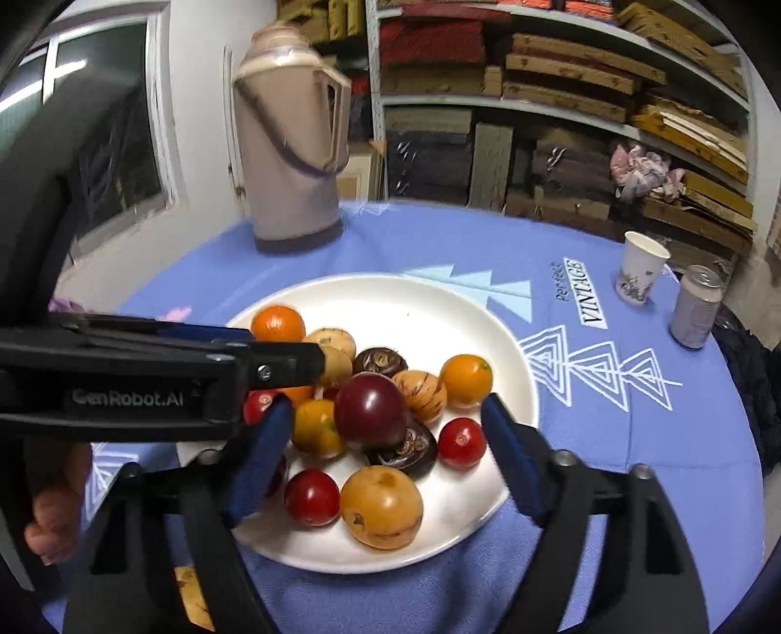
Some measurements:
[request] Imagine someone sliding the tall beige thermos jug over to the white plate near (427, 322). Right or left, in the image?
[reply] right
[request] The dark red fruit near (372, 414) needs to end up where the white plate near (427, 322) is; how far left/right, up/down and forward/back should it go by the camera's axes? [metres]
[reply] 0.045 m to the right, 0.045 m up, 0.134 m forward
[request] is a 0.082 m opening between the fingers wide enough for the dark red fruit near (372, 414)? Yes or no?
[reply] yes
